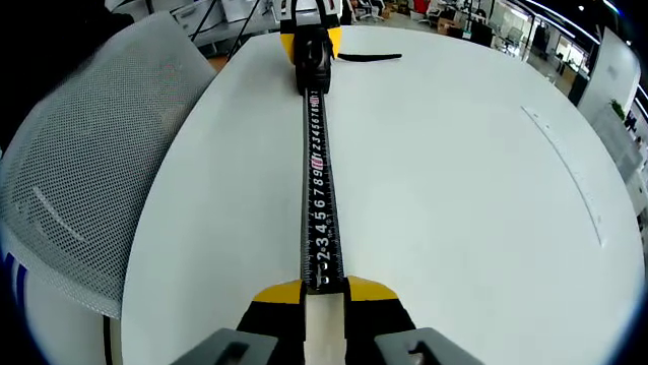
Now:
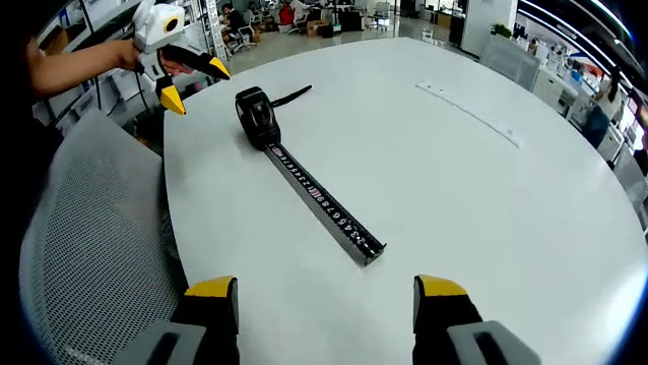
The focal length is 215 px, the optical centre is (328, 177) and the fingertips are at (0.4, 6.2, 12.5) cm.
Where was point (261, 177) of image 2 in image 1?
[282, 120]
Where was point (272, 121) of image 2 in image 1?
[324, 65]
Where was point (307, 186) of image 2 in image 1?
[314, 150]
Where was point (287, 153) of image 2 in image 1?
[323, 106]
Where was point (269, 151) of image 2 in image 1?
[305, 97]
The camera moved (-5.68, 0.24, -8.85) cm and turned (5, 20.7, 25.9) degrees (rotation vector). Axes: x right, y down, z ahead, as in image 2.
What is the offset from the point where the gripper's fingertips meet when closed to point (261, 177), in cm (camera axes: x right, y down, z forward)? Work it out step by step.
Match in image 1: (282, 120)
Lens distortion: small
Corrected for the turn = (282, 120) rotated by (-5, -20.7, -25.9) degrees = (173, 180)
Disparity in x = 173 - 261 = -88 px
Pixels from centre = 173 - 328 = -155 px
Depth = (focal length * move right - pixels from centre * move ahead) / disparity = (215 * (-5.68) - (-155) * (-8.85)) / (-88) = (-1221.2 - 1371.75) / (-88) = -2592.95 / (-88) = 29.5 cm
Right of the camera ≈ -9.5 cm
Down from the camera ≈ 0.0 cm
From the fingertips = (right, down, depth) - fingertips = (-9.5, 0.0, 29.5) - (0.4, 6.2, 12.5) = (-9.9, -6.2, 17.0) cm
If I closed now, would that point be between the fingertips? no
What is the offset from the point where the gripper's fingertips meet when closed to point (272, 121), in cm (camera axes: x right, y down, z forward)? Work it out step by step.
Match in image 1: (324, 65)
Lens distortion: small
Corrected for the turn = (324, 65) rotated by (-5, -20.7, -25.9) degrees = (196, 108)
Disparity in x = 196 - 272 = -76 px
Pixels from centre = 196 - 328 = -132 px
Depth = (focal length * move right - pixels from centre * move ahead) / disparity = (215 * (-5.68) - (-132) * (-8.85)) / (-76) = (-1221.2 - 1168.2) / (-76) = -2389.4 / (-76) = 31.4 cm
Right of the camera ≈ -8.6 cm
Down from the camera ≈ -8.6 cm
From the fingertips = (right, down, depth) - fingertips = (-8.6, -8.6, 31.4) - (0.4, 6.2, 12.5) = (-9.0, -14.8, 18.9) cm
If I closed now, would that point be between the fingertips? no
